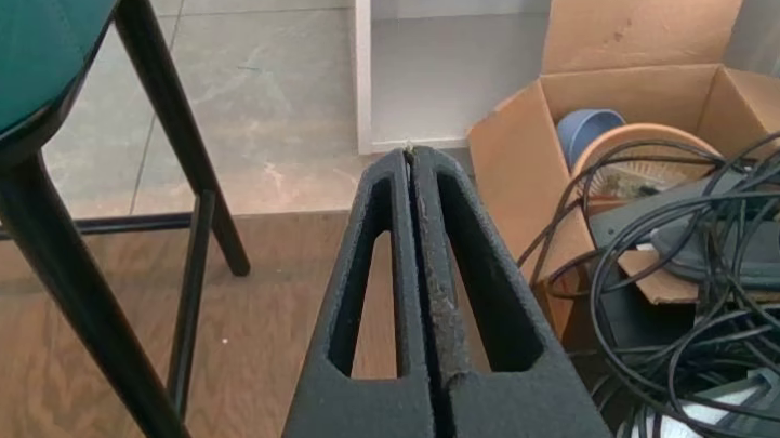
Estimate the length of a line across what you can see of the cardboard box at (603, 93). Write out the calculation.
Physical span ≈ 35.5 cm
Endpoints: (471, 153), (729, 37)
Apparent span = √((729 - 471)² + (153 - 37)²) = 283 px
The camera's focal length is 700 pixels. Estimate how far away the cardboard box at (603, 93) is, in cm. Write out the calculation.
Depth = focal length · physical span / apparent span = 700 · 35.5 / 283 = 87.8 cm
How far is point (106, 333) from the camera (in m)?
0.51
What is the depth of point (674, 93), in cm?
93.6
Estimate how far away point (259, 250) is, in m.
1.01
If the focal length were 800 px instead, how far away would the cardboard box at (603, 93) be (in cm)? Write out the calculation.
Depth = focal length · physical span / apparent span = 800 · 35.5 / 283 = 100.4 cm
